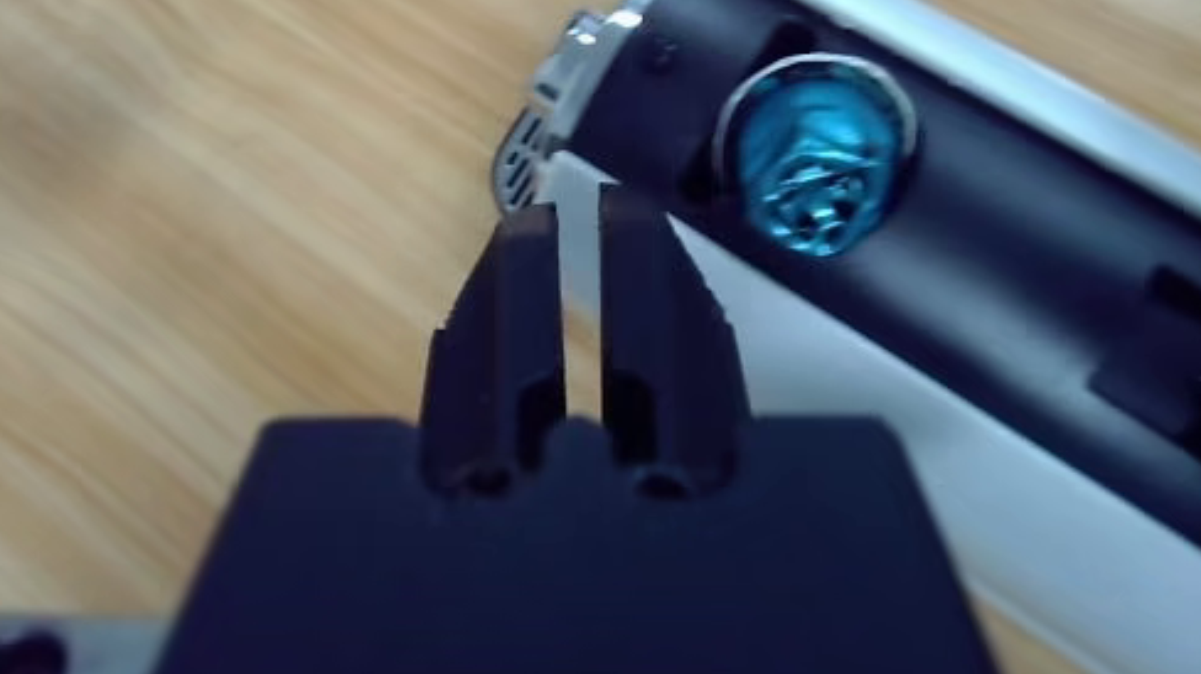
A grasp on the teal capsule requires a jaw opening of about 3 cm.
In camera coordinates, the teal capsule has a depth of 13 cm.
